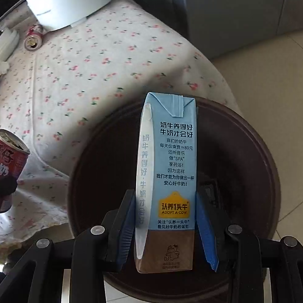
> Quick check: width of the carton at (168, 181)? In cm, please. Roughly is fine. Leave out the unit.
4
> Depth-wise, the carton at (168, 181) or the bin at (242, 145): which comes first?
carton
